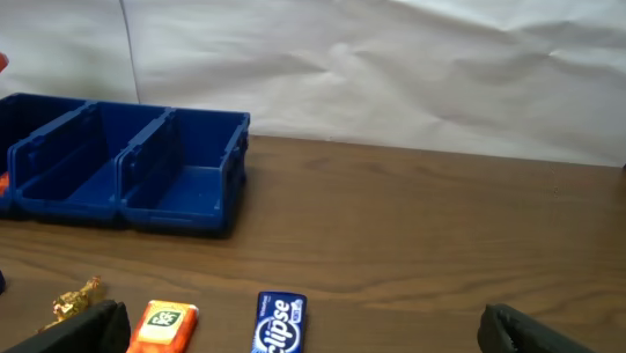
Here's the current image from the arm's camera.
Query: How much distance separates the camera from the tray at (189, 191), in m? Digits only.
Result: 0.447
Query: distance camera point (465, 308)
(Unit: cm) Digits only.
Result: 33.0
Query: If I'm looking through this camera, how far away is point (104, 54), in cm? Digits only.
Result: 55.2
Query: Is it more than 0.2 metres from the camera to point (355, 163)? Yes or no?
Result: Yes.
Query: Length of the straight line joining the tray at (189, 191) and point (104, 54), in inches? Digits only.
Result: 10.7
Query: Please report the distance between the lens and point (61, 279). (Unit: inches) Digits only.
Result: 12.4
